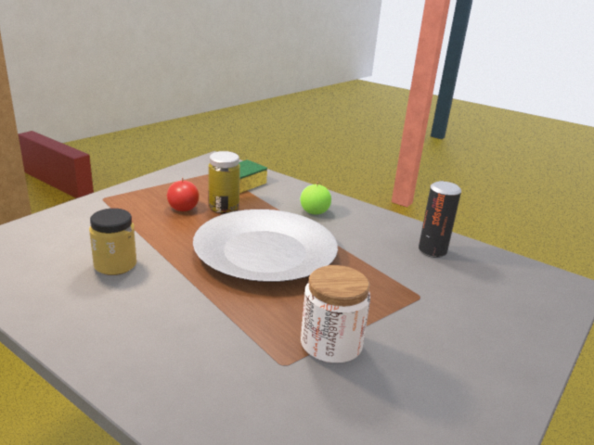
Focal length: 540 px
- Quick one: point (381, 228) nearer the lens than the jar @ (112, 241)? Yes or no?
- No
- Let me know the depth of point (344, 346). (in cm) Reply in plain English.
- The distance from the camera to point (344, 346) comes out to 72.3 centimeters.
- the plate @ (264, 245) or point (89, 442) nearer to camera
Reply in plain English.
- Between the plate @ (264, 245) and point (89, 442), the one more in the foreground is the plate @ (264, 245).
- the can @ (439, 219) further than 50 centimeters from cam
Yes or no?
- Yes
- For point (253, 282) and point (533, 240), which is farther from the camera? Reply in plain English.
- Between point (253, 282) and point (533, 240), the more distant from the lens is point (533, 240).
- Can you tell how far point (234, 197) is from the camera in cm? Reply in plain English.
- In camera coordinates, point (234, 197) has a depth of 110.6 centimeters.
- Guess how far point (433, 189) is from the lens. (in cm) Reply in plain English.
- Measured from the camera, point (433, 189) is 97.0 centimeters away.
